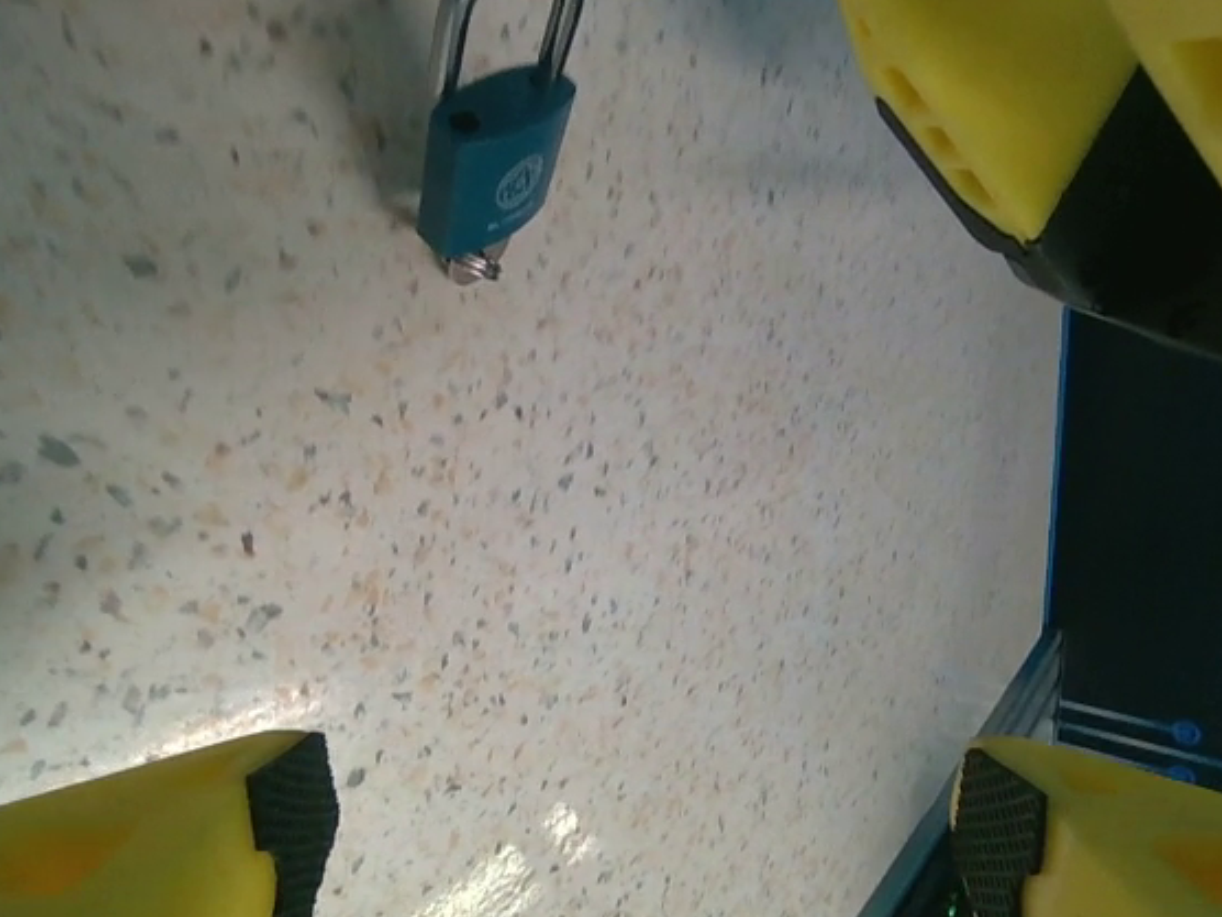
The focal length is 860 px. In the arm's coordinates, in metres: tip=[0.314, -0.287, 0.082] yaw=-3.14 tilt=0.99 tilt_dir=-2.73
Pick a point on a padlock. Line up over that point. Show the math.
Padlock: at (497, 161)
Spot straight below the gripper: (279, 646)
Error right in the picture ~ 0.023 m
Error up in the picture ~ 0.074 m
Picture right, in the arm's axes = (cos(yaw), sin(yaw)) = (cos(-3.14), sin(-3.14)) = (-1.000, -0.002)
Picture up, in the arm's axes = (-sin(yaw), cos(yaw)) = (0.002, -1.000)
Move = error right * picture right + error up * picture up = 0.023 * (-1.000, -0.002) + 0.074 * (0.002, -1.000) = (-0.023, -0.074) m
Target = tip + move = (0.314, -0.287) + (-0.023, -0.074) = (0.291, -0.361) m
Length of the move = sqrt((-0.023)**2 + (-0.074)**2) = 0.077 m
Lined up before the move (within 0.02 m)? 0.077 >= 0.02, so no
